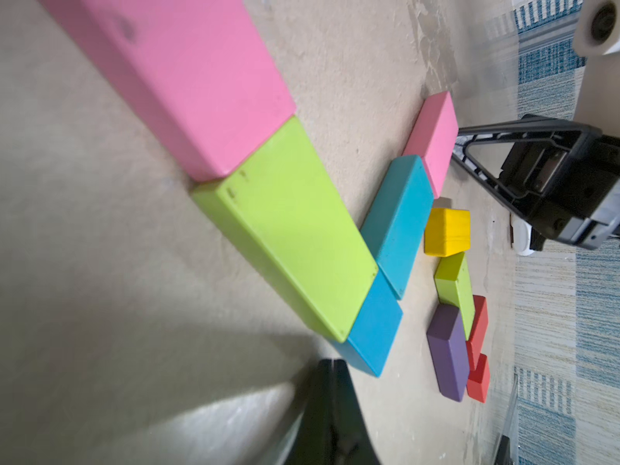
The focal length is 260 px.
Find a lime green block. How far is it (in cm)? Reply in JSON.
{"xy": [276, 207], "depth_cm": 6.1}
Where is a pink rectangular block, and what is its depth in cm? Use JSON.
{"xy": [183, 57], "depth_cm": 4.6}
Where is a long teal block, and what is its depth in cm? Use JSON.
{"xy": [392, 231], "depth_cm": 10.1}
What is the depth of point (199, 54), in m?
0.048
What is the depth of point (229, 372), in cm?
6.3
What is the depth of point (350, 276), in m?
0.079
